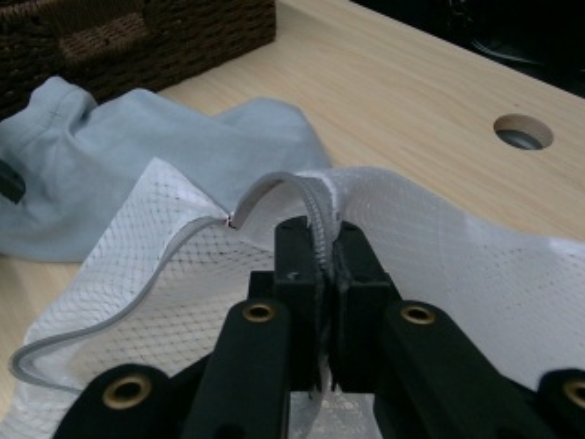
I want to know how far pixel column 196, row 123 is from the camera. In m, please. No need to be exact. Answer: Somewhere near 0.28 m.
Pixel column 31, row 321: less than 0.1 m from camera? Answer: nope
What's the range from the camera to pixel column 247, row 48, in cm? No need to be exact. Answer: That's 45 cm.
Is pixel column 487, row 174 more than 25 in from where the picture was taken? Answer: nope
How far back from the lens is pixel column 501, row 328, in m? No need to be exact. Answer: 0.23 m, roughly.
